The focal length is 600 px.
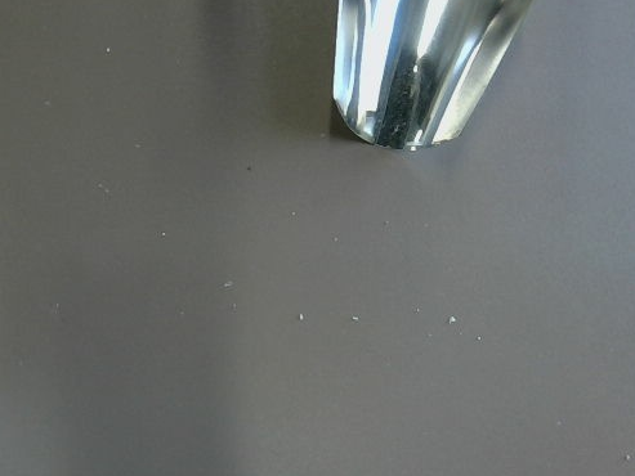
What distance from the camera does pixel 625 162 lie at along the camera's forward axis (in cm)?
32.2

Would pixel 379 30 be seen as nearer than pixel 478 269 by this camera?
Yes

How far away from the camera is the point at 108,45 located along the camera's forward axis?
0.307m

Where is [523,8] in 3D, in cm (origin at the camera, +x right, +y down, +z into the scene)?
(10.3, -11.5, 30.0)

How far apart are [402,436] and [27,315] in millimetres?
208

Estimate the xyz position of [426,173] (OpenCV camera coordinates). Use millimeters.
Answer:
(58, -35, 317)

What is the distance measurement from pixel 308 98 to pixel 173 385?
0.167 metres

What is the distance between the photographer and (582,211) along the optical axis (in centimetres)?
32.2

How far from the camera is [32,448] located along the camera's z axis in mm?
310

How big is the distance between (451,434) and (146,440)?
6.37 inches

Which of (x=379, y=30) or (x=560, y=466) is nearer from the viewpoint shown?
(x=379, y=30)

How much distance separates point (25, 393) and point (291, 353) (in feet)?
0.464

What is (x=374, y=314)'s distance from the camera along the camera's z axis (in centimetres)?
31.7

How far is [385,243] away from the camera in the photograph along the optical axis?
31.7 centimetres

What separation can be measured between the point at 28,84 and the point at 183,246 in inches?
4.60

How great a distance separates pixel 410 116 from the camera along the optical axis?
0.303 m

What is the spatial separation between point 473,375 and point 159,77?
22.9 cm

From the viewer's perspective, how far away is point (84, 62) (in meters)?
0.307

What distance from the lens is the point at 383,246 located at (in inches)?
12.47

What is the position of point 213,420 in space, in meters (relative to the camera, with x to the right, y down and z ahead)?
(-0.055, 0.096, 0.314)
